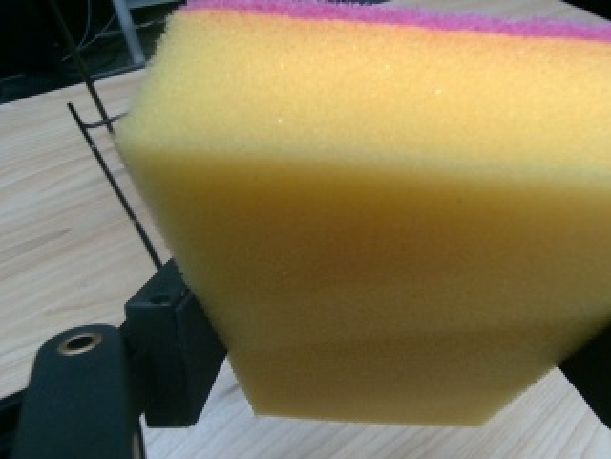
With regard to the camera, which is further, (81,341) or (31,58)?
(31,58)

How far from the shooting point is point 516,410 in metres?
0.197

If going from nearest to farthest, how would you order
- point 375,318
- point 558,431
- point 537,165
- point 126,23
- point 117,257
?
1. point 537,165
2. point 375,318
3. point 558,431
4. point 117,257
5. point 126,23

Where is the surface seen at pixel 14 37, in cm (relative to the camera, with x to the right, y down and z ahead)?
(-92.1, -61.1, 139.7)

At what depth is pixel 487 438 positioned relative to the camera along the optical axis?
190 mm

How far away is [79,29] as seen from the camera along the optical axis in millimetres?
1667

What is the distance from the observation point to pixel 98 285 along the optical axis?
0.836ft

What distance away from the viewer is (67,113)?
1.204 ft

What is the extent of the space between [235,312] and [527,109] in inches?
1.86

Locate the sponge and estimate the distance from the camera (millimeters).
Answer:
(424,220), 42 millimeters

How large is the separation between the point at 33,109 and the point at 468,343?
1.373 ft

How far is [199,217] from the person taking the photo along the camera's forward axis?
45 millimetres

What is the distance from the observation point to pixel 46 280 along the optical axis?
25.9 centimetres

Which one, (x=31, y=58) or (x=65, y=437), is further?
(x=31, y=58)

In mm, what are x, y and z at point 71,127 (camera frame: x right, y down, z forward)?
(-190, -84, 355)

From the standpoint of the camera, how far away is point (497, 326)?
0.058 meters

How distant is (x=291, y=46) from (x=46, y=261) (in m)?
0.276

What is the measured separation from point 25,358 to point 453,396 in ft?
0.748
